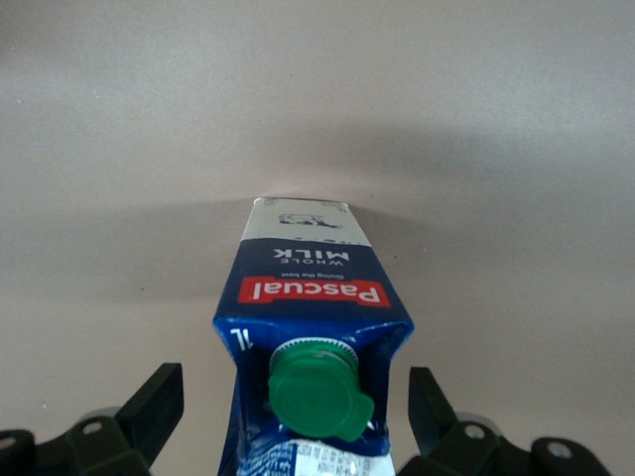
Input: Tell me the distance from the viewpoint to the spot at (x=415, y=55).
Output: Around 28.4 cm
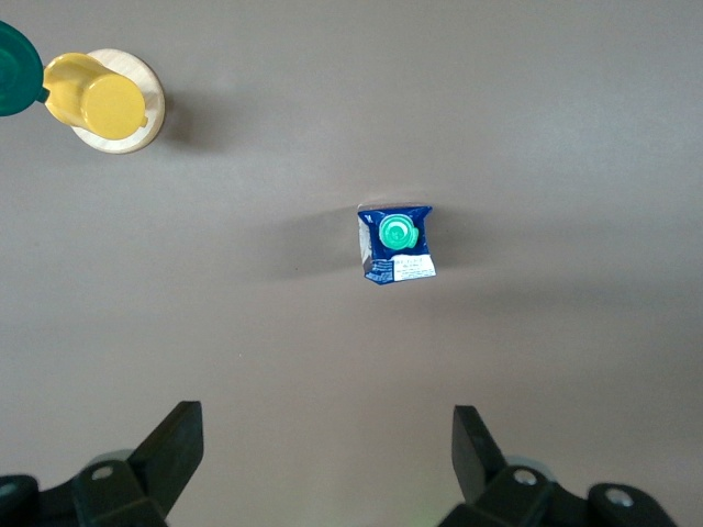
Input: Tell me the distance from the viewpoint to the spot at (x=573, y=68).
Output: Around 55.5 cm
